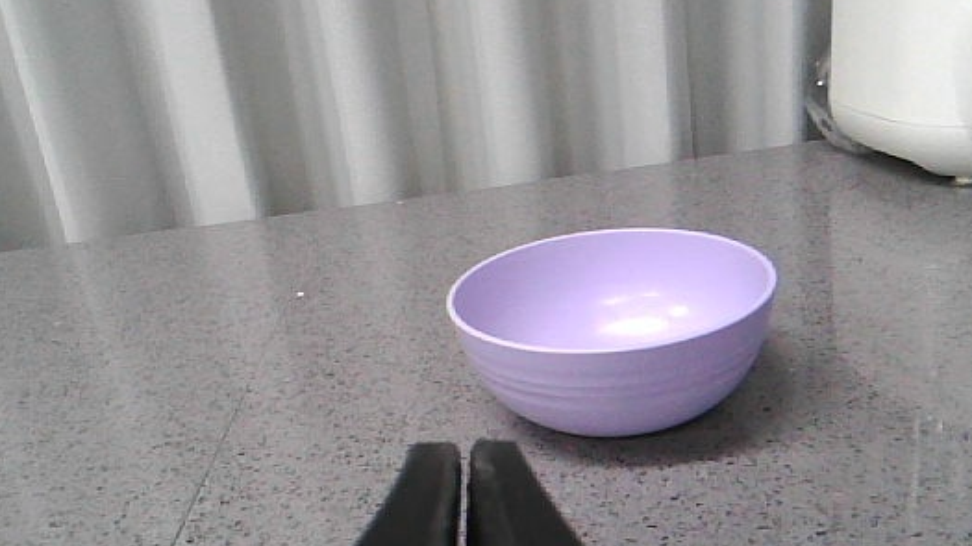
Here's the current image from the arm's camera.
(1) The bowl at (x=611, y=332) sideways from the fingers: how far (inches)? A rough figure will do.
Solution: right: 3
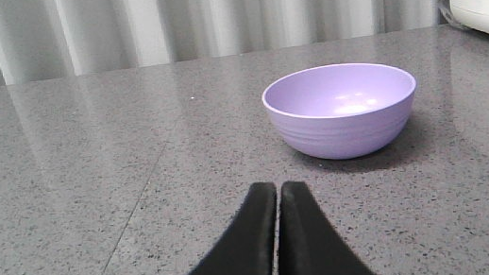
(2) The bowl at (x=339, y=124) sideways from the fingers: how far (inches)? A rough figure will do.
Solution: right: 2
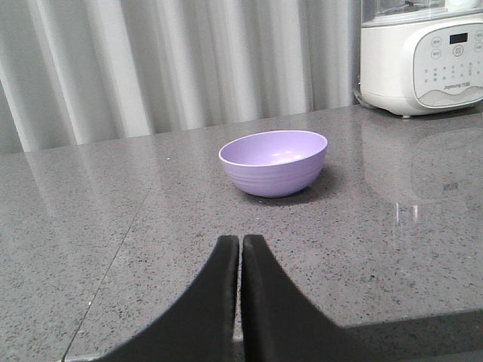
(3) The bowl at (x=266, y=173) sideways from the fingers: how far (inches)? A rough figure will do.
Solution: right: 1
